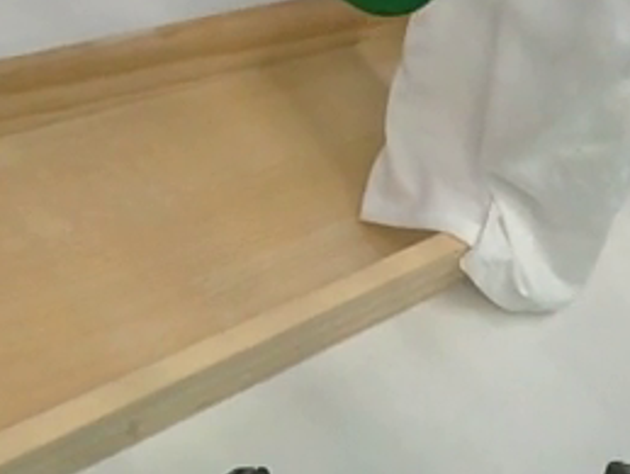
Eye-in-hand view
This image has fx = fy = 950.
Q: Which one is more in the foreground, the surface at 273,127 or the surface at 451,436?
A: the surface at 451,436
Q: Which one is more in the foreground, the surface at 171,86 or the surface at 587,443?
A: the surface at 587,443
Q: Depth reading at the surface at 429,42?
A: approx. 25.7 inches
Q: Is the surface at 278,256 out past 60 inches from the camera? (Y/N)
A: N
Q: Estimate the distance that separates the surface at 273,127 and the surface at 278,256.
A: approx. 4.6 inches
